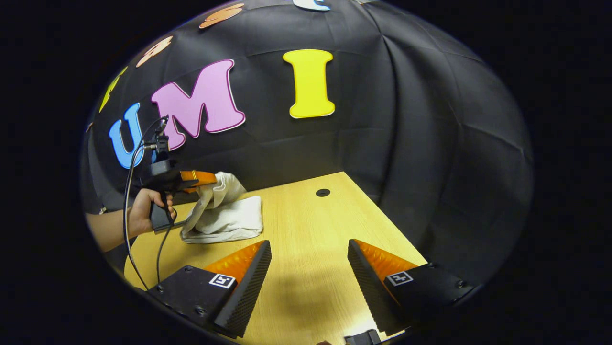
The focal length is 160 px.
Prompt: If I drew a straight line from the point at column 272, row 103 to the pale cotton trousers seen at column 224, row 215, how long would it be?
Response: 449 mm.

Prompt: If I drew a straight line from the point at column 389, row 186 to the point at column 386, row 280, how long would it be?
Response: 574 mm.

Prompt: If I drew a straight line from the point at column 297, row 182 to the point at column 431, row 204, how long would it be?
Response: 565 mm.

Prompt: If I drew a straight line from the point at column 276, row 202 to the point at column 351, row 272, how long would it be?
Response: 382 mm.

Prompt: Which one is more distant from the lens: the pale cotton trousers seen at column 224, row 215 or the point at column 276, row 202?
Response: The point at column 276, row 202.

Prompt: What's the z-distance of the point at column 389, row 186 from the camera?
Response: 559 mm.

